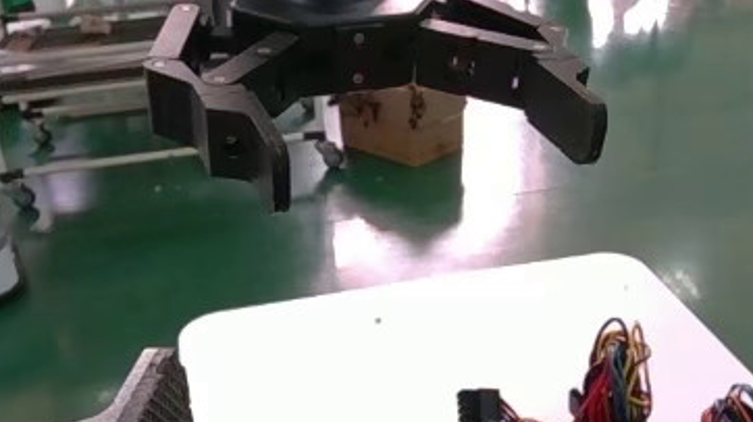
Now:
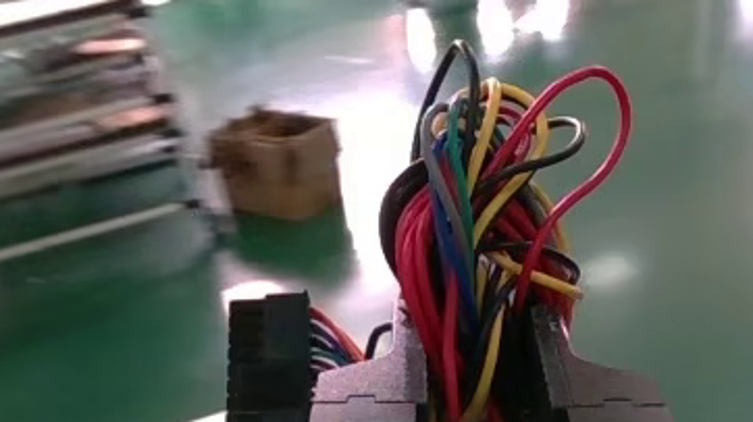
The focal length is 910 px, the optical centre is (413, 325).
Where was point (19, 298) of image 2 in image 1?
[138, 203]
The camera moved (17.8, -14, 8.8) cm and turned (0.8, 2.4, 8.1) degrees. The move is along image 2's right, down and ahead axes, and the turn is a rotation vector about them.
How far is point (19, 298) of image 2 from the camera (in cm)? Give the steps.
In image 1: (138, 203)
Lens distortion: small
Without the rotation = (138, 203) rotated by (-0.8, -2.4, -8.1) degrees = (83, 257)
Disparity in x = 83 − 19 = 64 px
Pixels from centre = 83 − 413 = -330 px
Depth = (focal length × move right − pixels from centre × move ahead) ÷ disparity = (910 × 17.8 − (-330) × 8.8) ÷ 64 = (16198 − (-2904)) ÷ 64 = 19102 ÷ 64 = 298.5 cm
